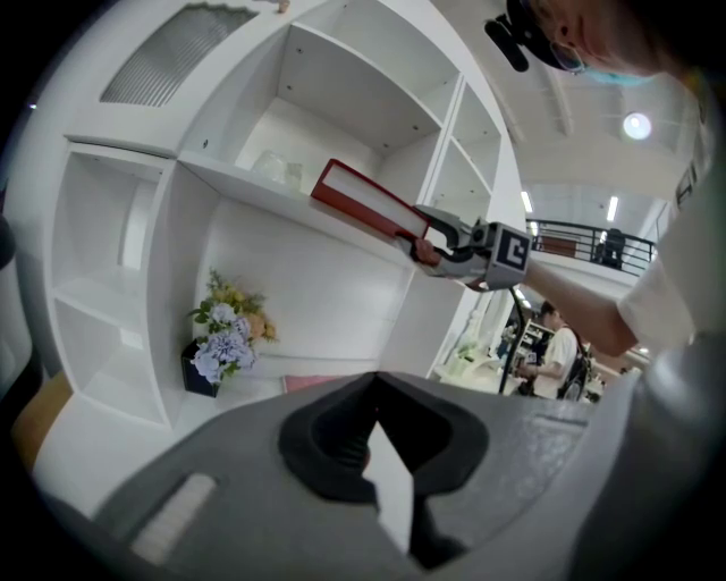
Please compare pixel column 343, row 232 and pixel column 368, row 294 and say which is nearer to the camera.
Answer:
Pixel column 343, row 232
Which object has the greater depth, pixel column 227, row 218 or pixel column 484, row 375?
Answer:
Pixel column 484, row 375
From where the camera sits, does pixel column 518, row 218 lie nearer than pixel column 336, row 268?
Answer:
No
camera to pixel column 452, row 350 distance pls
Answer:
About 43.6 in
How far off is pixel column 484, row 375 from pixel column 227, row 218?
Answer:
About 68.1 in
